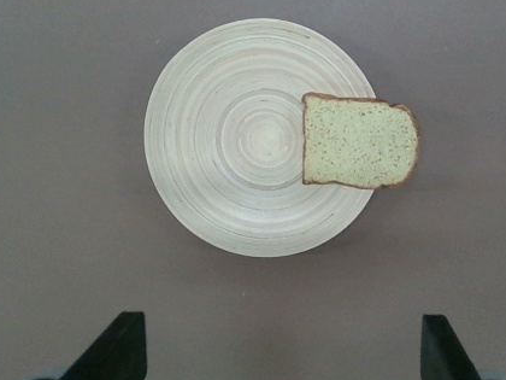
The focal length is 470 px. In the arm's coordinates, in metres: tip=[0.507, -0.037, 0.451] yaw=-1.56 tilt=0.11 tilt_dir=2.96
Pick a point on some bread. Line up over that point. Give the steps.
Bread: pixel (362, 141)
Going straight down, the gripper lands at: (314, 128)
Offset right in the picture ≈ 0.057 m
Offset up in the picture ≈ -0.014 m
Picture right, in the arm's axes = (cos(yaw), sin(yaw)) = (cos(-1.56), sin(-1.56)) = (0.011, -1.000)
Picture up, in the arm's axes = (-sin(yaw), cos(yaw)) = (1.000, 0.011)
Move = offset right × picture right + offset up × picture up = 0.057 × (0.011, -1.000) + (-0.014) × (1.000, 0.011) = (-0.013, -0.057) m
Target = tip + move = (0.507, -0.037) + (-0.013, -0.057) = (0.494, -0.094) m
Length of the move = √((-0.013)² + (-0.057)²) = 0.058 m
Lined up to begin with (within 0.02 m)? 0.058 ≥ 0.02, so no
